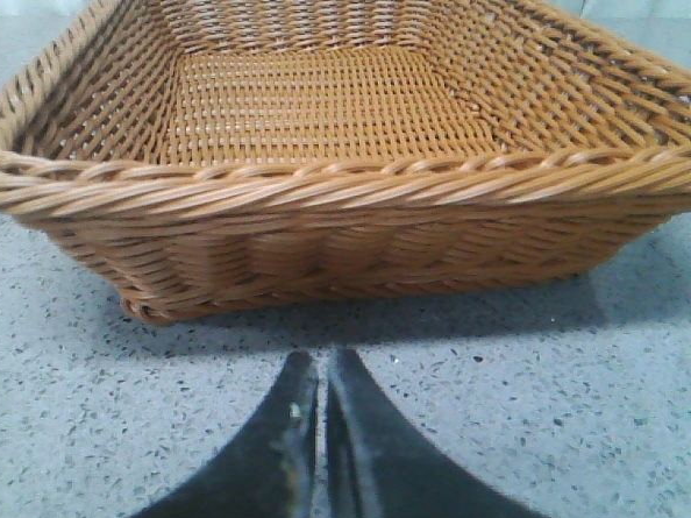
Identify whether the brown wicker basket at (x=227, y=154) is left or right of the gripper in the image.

left

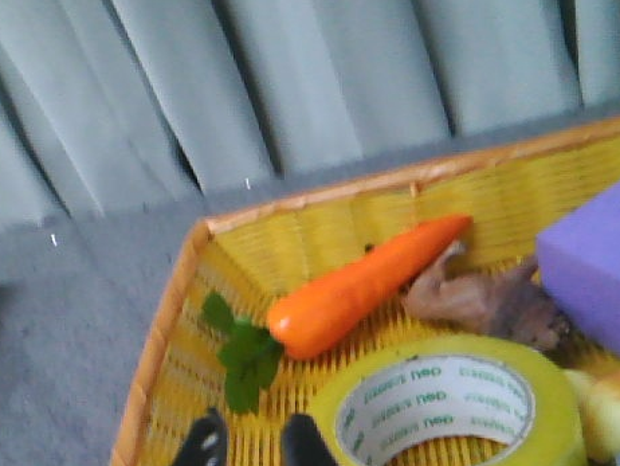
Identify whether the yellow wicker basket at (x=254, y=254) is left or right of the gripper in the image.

right

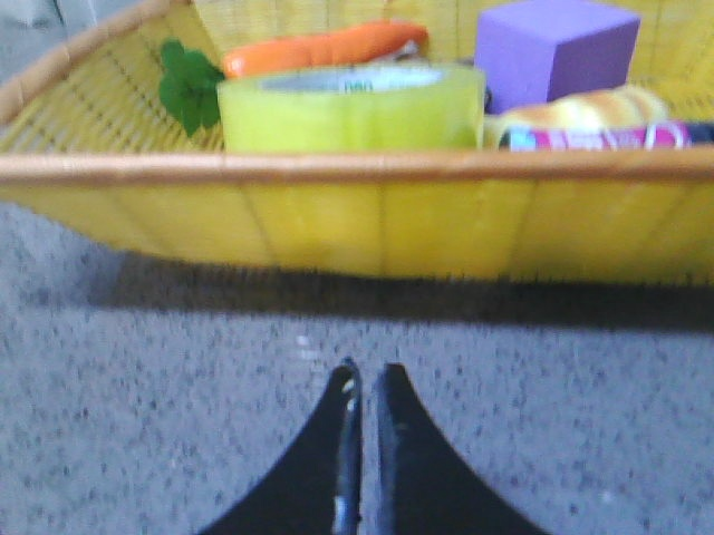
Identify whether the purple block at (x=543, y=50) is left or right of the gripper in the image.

right

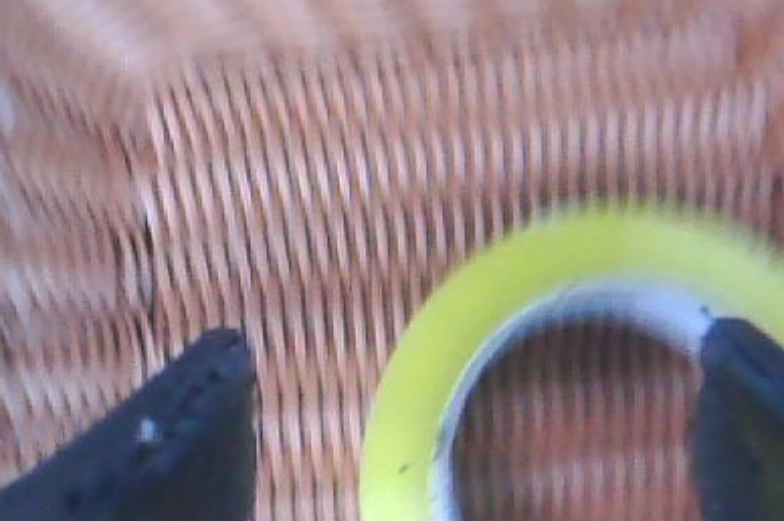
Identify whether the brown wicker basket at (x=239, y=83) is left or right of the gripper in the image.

left

